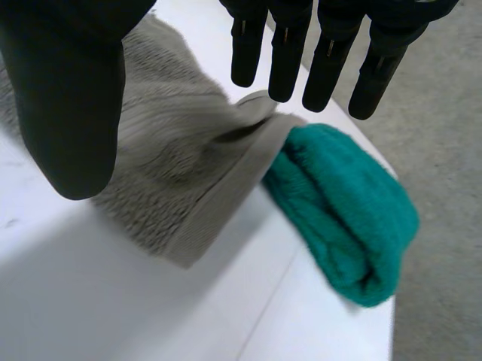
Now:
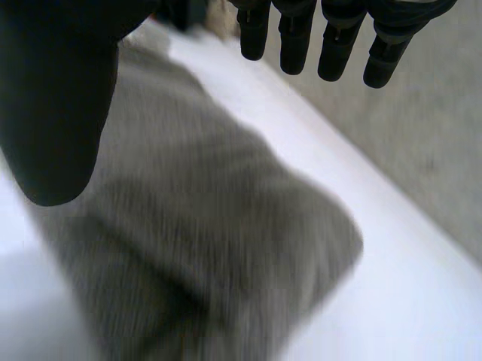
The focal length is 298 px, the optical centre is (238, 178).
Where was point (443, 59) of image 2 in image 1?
out of view
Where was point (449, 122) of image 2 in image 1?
out of view
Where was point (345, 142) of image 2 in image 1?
out of view
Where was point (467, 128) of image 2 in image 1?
out of view
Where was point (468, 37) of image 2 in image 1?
out of view
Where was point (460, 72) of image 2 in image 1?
out of view
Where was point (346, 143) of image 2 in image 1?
out of view
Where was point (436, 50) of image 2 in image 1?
out of view
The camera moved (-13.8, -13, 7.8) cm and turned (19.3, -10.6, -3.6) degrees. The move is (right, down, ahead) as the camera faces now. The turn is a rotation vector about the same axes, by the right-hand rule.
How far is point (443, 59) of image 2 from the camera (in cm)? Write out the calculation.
Same point in image 1: out of view, so can't triangulate
Estimated depth ≈ 53.8 cm
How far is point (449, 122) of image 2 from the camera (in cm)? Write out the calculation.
Same point in image 1: out of view, so can't triangulate
Estimated depth ≈ 54.0 cm
